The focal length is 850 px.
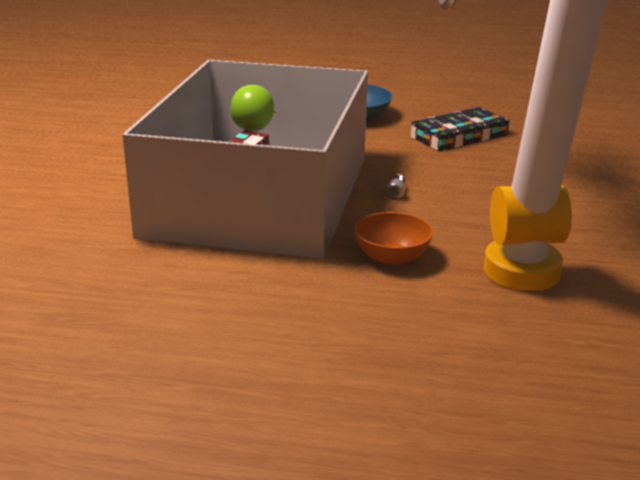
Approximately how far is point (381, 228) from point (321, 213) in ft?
0.392

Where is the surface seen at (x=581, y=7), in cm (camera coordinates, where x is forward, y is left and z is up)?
(96.7, -29.6, 26.3)

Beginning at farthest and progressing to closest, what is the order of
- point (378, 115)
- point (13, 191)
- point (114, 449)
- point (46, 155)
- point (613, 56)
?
point (613, 56) → point (378, 115) → point (46, 155) → point (13, 191) → point (114, 449)

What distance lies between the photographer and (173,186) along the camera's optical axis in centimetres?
126.2

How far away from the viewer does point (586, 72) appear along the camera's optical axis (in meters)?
1.027

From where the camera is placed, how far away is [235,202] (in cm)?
125.4

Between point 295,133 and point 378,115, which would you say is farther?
point 378,115

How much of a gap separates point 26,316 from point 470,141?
93.0cm

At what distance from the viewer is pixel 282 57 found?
2.223 meters

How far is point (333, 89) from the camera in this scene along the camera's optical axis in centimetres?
156.1

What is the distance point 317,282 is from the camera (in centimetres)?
120.6

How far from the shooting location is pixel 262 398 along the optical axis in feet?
3.198

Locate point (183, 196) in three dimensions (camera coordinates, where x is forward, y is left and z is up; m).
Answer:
(1.267, 0.202, 0.064)

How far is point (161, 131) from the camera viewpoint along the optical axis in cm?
137.9

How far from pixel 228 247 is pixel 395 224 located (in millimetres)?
257

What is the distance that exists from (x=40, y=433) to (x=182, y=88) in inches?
28.11
